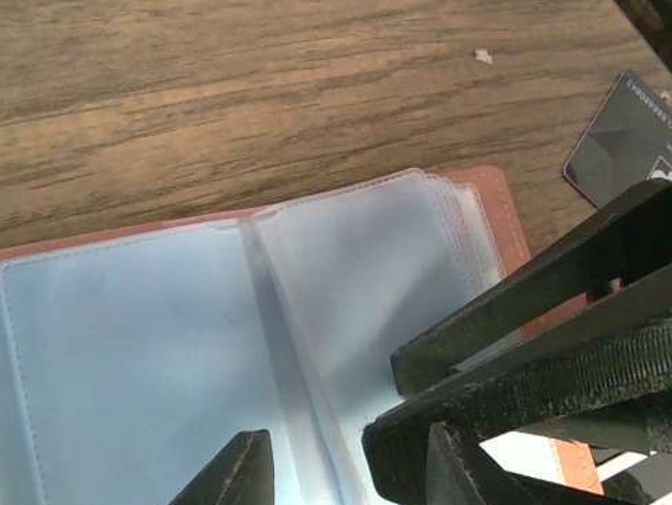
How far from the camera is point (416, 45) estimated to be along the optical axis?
170 millimetres

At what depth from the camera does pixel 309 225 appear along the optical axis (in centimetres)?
14.6

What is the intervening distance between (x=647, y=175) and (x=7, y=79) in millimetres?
197

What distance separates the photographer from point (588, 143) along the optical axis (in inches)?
7.12

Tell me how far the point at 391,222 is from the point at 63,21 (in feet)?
0.330

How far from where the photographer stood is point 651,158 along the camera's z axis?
18.8 cm

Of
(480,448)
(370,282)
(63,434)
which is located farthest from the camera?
(370,282)

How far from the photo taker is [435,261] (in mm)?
155

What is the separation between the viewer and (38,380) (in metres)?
0.121

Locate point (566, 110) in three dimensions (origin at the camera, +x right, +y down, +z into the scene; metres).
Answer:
(0.078, -0.048, 0.182)

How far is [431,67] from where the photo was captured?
0.170 m

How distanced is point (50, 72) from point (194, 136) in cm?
3.8

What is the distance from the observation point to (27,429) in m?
0.119

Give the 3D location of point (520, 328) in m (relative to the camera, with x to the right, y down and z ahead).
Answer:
(0.045, 0.018, 0.131)

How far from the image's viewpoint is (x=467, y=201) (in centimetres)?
16.1

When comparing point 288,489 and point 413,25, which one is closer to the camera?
point 288,489

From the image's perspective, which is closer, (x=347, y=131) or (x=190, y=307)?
(x=190, y=307)

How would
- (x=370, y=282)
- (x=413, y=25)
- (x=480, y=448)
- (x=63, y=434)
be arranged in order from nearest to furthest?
(x=480, y=448), (x=63, y=434), (x=370, y=282), (x=413, y=25)

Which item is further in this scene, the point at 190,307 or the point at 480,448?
the point at 190,307

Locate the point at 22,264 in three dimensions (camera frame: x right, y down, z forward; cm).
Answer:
(-7.1, 0.3, 12.4)

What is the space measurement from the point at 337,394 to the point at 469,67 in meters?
0.110

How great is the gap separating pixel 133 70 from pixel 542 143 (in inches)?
4.94

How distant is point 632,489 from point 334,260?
4.49 inches
